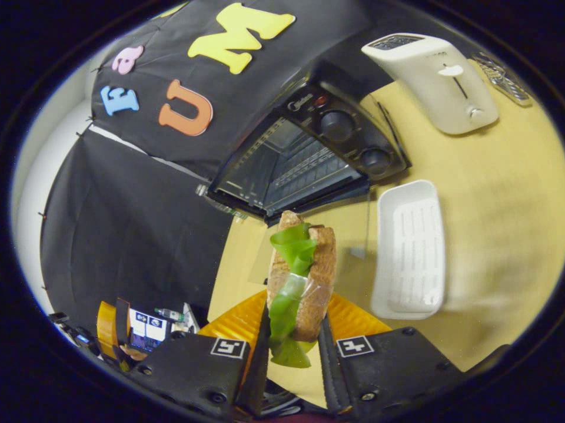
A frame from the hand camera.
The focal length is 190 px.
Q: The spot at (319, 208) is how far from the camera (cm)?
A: Depth: 33.7 cm.
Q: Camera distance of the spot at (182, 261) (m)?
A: Depth: 1.050 m.
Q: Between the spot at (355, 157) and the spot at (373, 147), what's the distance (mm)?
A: Roughly 28 mm in a straight line.
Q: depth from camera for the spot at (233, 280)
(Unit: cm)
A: Looks like 54.8 cm.
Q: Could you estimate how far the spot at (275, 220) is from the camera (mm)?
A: Depth: 410 mm.
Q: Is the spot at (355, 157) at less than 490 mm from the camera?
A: yes
